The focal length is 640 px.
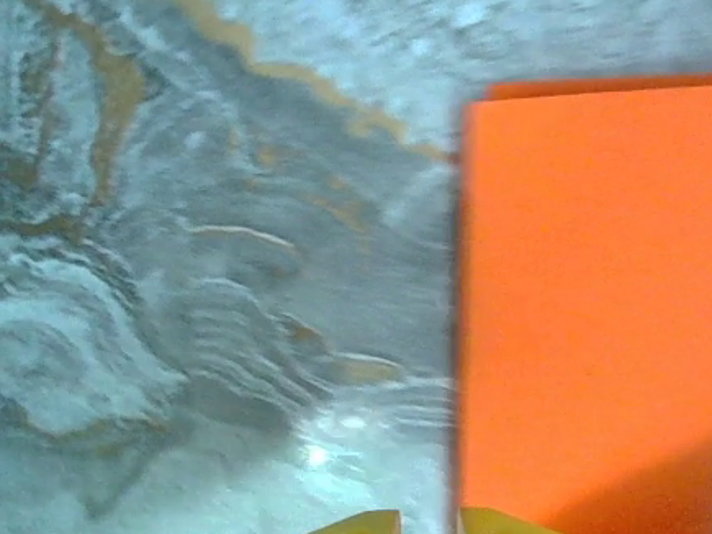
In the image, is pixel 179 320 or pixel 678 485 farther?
pixel 678 485

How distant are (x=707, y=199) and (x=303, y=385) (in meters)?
0.093

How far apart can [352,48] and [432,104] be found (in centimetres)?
1.5

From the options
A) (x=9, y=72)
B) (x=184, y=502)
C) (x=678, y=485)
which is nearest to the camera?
(x=9, y=72)

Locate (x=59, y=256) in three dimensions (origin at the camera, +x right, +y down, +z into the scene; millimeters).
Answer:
(-34, -1, 78)

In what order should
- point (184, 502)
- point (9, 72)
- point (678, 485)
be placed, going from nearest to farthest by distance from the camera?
point (9, 72)
point (184, 502)
point (678, 485)

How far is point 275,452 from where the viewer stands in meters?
0.100

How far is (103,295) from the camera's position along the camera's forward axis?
0.267ft

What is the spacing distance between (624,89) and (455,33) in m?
0.037

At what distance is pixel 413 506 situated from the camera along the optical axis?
118mm

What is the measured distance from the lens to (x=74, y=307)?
0.080 meters

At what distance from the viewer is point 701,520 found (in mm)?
178

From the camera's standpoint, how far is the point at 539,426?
128mm

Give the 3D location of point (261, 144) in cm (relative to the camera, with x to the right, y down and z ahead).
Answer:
(-1.2, -1.5, 8.4)

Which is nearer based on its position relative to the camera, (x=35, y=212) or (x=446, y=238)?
(x=35, y=212)

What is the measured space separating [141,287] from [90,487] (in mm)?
29

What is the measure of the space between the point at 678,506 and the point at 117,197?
166mm

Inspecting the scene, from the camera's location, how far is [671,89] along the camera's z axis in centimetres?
11.4

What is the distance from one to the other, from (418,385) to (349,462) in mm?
17

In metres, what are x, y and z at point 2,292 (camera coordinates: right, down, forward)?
(-0.040, 0.003, 0.076)

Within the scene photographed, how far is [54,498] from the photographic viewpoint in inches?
3.41

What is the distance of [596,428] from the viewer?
0.448ft

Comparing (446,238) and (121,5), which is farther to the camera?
(446,238)
